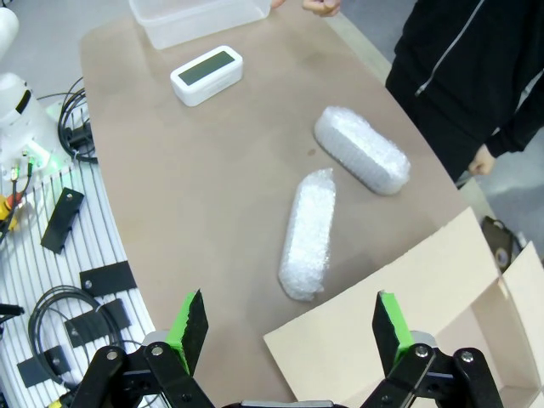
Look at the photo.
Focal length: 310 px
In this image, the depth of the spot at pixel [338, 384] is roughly 307mm.
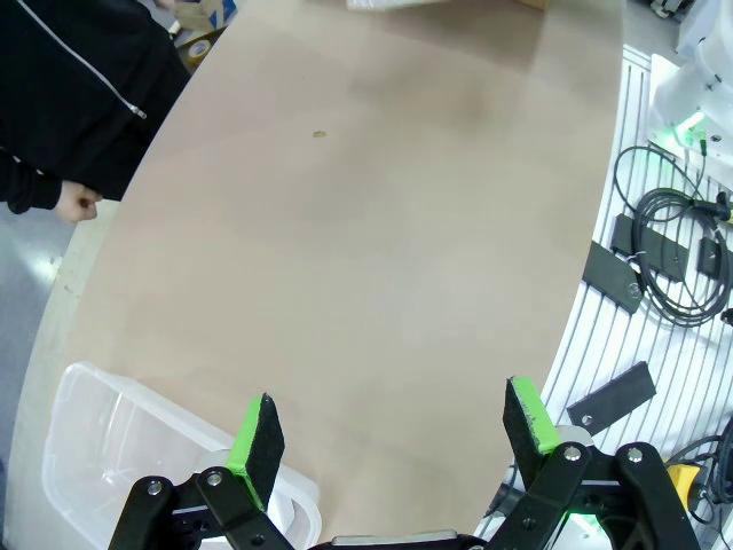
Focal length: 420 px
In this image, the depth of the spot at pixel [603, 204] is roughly 585mm.
